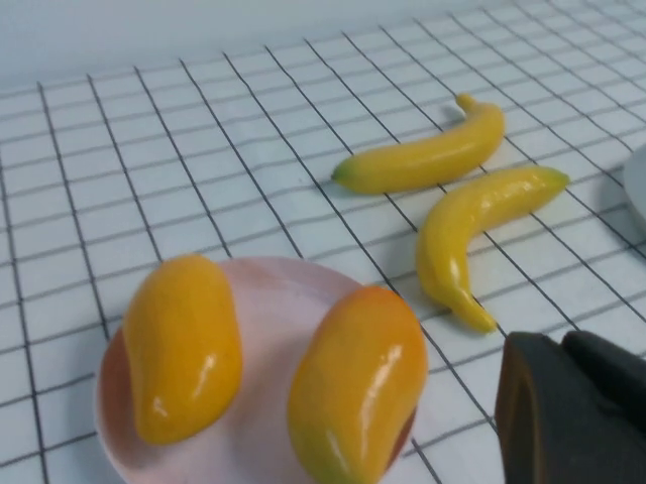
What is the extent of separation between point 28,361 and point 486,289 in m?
0.310

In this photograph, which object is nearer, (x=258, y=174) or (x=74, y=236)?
(x=74, y=236)

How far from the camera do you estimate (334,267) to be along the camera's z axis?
1.484 ft

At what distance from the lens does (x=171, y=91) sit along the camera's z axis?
0.636 meters

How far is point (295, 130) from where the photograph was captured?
58.3 cm

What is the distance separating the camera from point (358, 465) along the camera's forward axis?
11.26 inches

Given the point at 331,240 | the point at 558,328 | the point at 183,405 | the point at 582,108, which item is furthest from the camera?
the point at 582,108

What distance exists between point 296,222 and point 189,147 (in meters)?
0.144

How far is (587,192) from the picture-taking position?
20.21 inches

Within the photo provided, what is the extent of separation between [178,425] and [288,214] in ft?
0.746

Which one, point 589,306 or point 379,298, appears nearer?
point 379,298

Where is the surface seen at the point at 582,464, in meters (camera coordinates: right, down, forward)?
(0.029, 0.024, 0.069)

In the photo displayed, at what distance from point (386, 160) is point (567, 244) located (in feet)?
0.507

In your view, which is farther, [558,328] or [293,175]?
[293,175]

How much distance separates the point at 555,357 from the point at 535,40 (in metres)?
0.704

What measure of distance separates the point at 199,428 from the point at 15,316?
0.610 ft

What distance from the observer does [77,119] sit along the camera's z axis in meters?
0.597

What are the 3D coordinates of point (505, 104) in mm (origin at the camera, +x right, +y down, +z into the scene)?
(186, -146, 615)

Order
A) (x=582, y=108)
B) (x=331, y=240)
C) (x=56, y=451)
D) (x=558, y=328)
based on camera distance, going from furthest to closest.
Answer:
(x=582, y=108)
(x=331, y=240)
(x=558, y=328)
(x=56, y=451)

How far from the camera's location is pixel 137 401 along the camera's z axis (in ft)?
1.024

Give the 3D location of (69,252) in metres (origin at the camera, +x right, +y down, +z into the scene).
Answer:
(-0.189, 0.002, 0.465)

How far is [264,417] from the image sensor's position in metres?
0.361

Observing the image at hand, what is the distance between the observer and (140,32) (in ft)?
2.058
